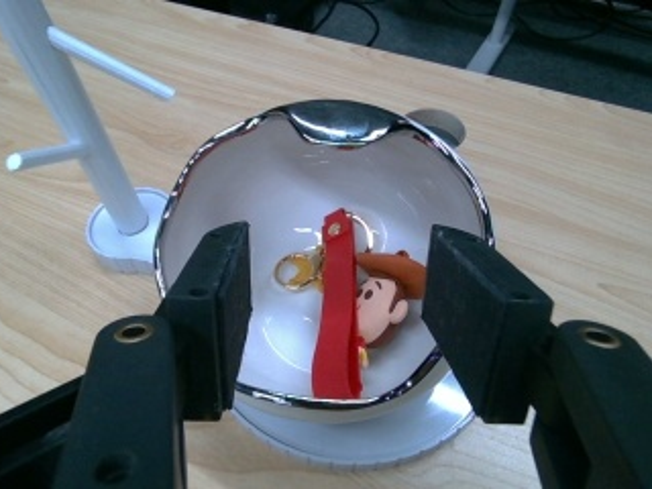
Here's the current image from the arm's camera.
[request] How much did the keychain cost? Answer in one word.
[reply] Unknown
[request] Tell me how much more distant the brown hat at (404, 274) is than the shiny silver bowl at (335, 121). Answer in inches.
[reply] 1.3 inches.
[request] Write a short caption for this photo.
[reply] Gripper over a bowl holding a keychain
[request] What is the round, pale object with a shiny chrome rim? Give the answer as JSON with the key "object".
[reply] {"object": "bowl"}
[request] If I'm looking through this camera, how far away is the white stand at (90, 153), in inches?
[reply] 8.4 inches.
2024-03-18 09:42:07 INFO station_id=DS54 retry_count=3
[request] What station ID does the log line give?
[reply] The station ID in the log line is DS54.
